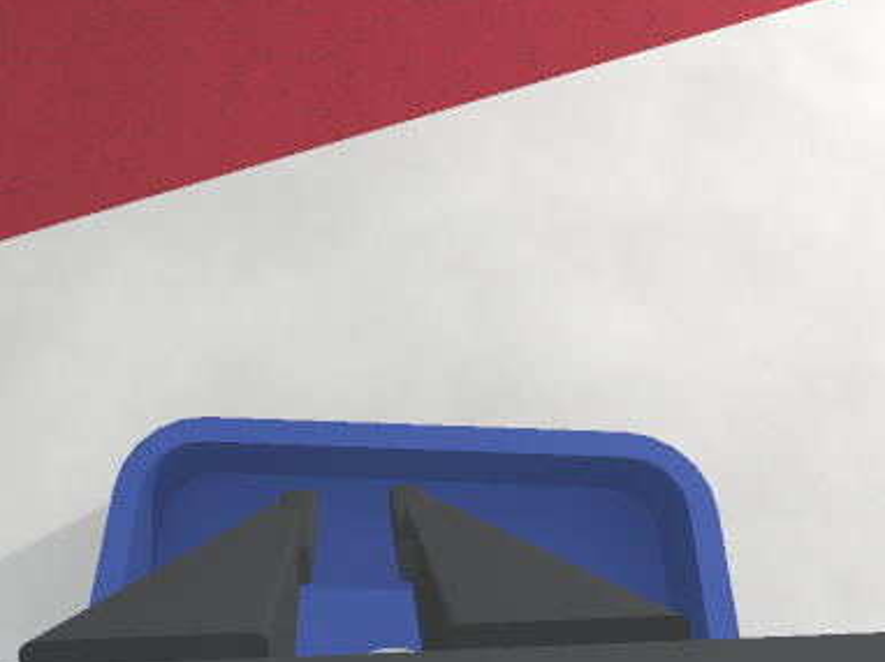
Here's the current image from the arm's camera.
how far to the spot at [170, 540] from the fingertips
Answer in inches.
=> Roughly 2.0 in.
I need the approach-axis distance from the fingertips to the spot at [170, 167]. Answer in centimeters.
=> Roughly 9.6 cm ahead of the tips.
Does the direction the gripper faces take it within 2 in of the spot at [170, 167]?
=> no
